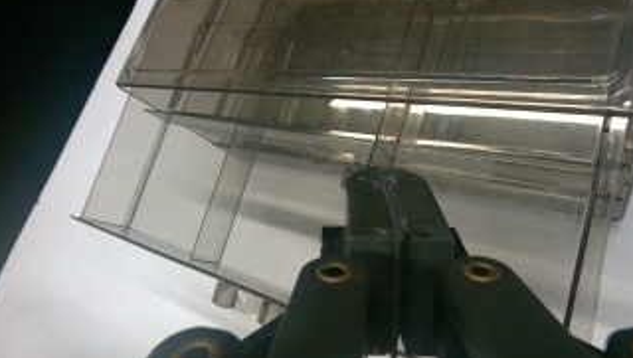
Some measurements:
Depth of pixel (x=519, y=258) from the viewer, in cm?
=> Somewhere near 20.0 centimeters.
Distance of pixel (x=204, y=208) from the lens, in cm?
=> I'd estimate 32.3 centimeters.
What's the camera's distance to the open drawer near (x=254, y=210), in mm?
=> It's 298 millimeters away.
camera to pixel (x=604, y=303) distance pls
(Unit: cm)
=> Its depth is about 17.6 centimeters.
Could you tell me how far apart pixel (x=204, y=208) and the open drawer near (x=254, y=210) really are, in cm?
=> ~4.7 centimeters
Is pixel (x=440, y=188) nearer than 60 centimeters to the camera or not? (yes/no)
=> Yes.
